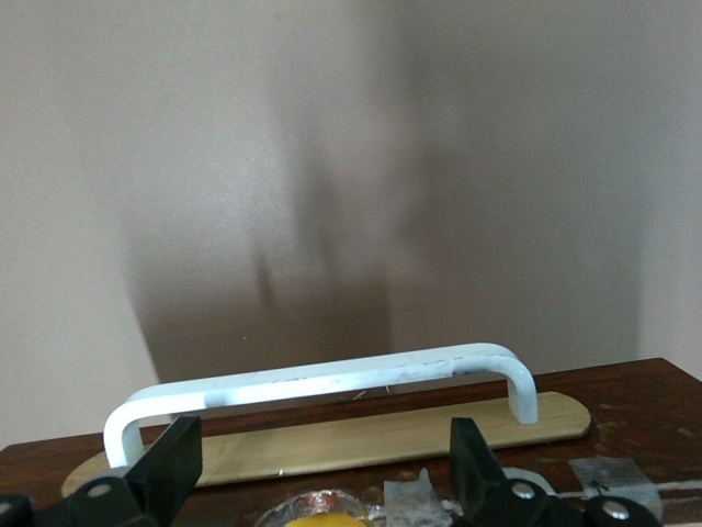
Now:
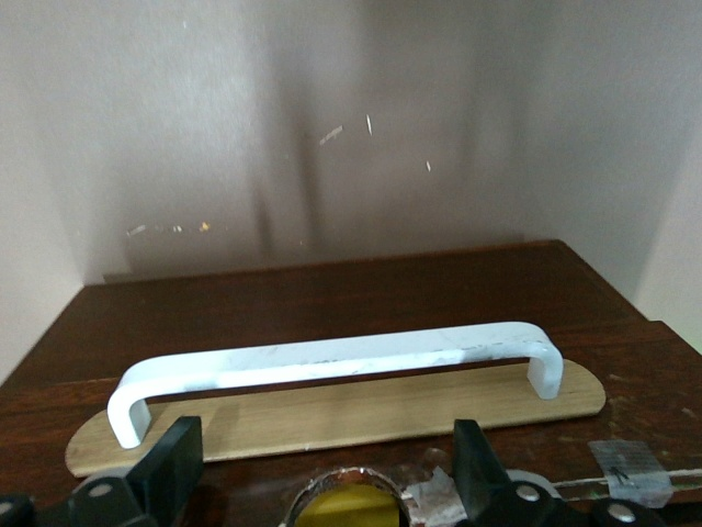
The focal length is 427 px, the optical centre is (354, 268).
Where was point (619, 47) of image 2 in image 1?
[587, 318]
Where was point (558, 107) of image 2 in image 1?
[546, 363]
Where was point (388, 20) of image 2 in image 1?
[395, 322]
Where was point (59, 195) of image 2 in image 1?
hidden
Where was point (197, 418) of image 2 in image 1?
on the gripper
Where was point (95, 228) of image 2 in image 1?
hidden
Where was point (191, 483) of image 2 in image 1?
on the gripper
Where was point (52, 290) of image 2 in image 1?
out of view
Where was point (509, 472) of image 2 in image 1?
on the gripper
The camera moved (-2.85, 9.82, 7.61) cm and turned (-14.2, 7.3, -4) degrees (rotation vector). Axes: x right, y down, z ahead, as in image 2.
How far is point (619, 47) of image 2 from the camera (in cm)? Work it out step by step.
Same point in image 1: (587, 318)
Lens distortion: small
With the camera's turn undone = (587, 318) rotated by (14.2, -7.3, 4) degrees = (520, 225)
Disparity in y = 225 − 47 = 178 px
Pixels from centre = 225 − 268 = -43 px
Depth = (focal length × move down − pixels from centre × move ahead) / disparity = (427 × 9.82 − (-43) × 7.61) / 178 = (4193.14 − (-327.23)) / 178 = 4520.37 / 178 = 25.4 cm
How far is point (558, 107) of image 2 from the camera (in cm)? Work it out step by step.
Same point in image 1: (546, 363)
Lens distortion: small
With the camera's turn undone = (546, 363) rotated by (14.2, -7.3, 4) degrees = (477, 264)
Disparity in y = 264 − 107 = 157 px
Pixels from centre = 264 − 268 = -4 px
Depth = (focal length × move down − pixels from centre × move ahead) / disparity = (427 × 9.82 − (-4) × 7.61) / 157 = (4193.14 − (-30.44)) / 157 = 4223.58 / 157 = 26.9 cm
